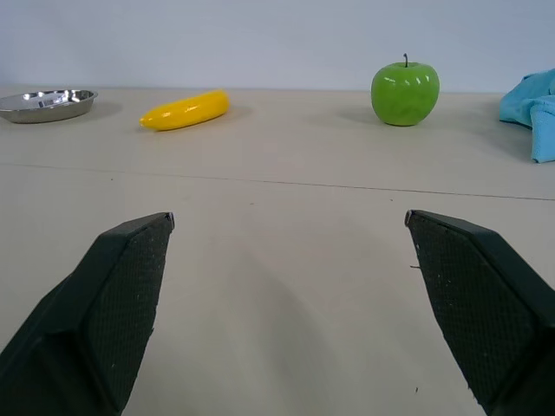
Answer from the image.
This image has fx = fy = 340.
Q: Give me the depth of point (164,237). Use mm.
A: 96 mm
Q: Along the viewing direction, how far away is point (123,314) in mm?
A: 69 mm
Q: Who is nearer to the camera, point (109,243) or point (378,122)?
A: point (109,243)
